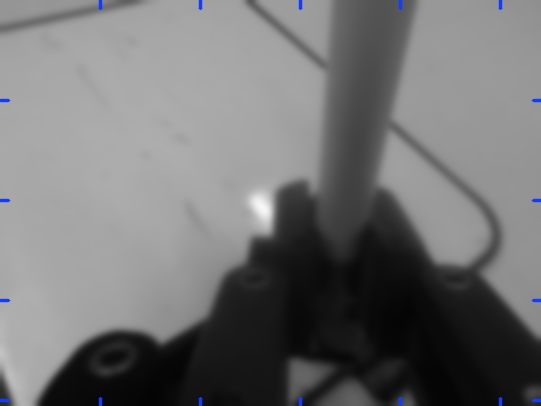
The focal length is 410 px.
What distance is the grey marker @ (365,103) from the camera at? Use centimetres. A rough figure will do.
7
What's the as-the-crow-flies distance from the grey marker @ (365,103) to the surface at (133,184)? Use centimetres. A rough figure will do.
10
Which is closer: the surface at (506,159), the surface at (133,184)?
surface at (133,184)
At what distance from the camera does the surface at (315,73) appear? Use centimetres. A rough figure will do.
19
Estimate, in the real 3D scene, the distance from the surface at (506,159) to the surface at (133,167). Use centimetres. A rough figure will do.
15
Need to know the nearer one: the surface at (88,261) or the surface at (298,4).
surface at (88,261)
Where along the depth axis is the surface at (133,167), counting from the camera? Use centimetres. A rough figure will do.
15
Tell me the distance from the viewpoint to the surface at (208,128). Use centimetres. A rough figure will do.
16
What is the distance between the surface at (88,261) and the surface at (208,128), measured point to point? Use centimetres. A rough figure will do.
7
